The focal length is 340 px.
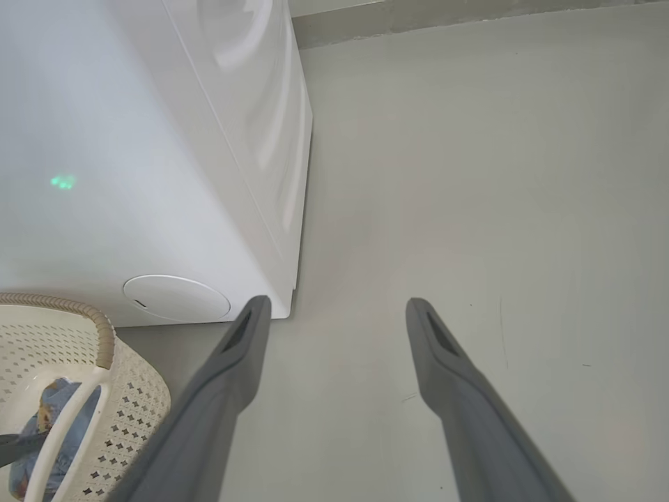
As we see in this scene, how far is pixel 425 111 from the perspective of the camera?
0.602 metres

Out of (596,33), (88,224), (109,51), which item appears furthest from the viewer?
(596,33)

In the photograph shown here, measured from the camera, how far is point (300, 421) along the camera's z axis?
0.322 m

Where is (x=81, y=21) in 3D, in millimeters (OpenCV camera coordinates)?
(-113, -103, 142)

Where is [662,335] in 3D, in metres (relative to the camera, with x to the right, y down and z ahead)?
(0.307, 0.079, 0.312)

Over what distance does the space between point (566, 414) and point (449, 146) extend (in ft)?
1.280

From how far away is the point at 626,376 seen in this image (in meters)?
0.297

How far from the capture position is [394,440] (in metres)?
0.299

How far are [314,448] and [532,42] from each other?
2.750 ft

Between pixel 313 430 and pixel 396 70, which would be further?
pixel 396 70

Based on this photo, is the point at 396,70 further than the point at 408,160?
Yes

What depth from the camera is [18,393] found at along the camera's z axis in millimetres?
402

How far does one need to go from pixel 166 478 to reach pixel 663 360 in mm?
411

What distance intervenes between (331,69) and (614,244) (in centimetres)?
64.0

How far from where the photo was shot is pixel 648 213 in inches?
15.55

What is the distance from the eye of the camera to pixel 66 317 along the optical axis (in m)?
0.309

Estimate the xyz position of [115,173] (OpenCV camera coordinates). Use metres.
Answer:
(-0.140, -0.049, 0.211)

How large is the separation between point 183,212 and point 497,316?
31.2 cm

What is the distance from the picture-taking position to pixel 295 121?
0.465 metres

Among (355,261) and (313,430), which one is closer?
(313,430)

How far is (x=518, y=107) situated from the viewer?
563 mm

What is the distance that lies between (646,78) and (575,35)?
0.204 meters

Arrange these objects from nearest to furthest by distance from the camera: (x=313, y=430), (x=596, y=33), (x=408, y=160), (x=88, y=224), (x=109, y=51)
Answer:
(x=109, y=51) → (x=88, y=224) → (x=313, y=430) → (x=408, y=160) → (x=596, y=33)
